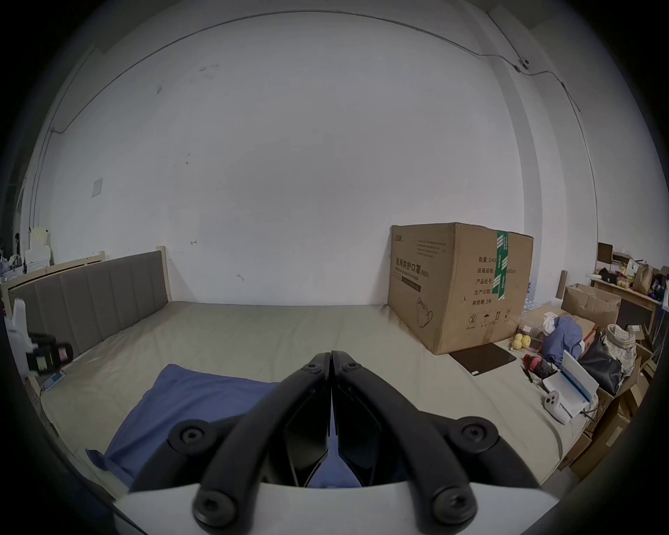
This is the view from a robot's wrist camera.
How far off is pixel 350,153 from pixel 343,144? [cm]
A string stretched from pixel 343,144 to pixel 350,153 would measure 7.3 centimetres.

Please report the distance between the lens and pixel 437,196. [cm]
The estimated depth of pixel 437,196 from the camera is 115.5 centimetres.

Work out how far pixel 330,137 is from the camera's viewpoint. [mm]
The depth of pixel 330,137 is 1035 millimetres.

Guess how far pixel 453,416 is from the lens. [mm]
The camera is separated from pixel 453,416 by 356 millimetres.

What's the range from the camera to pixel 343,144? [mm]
The depth of pixel 343,144 is 1050 millimetres.

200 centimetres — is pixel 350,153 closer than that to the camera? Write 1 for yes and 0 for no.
1

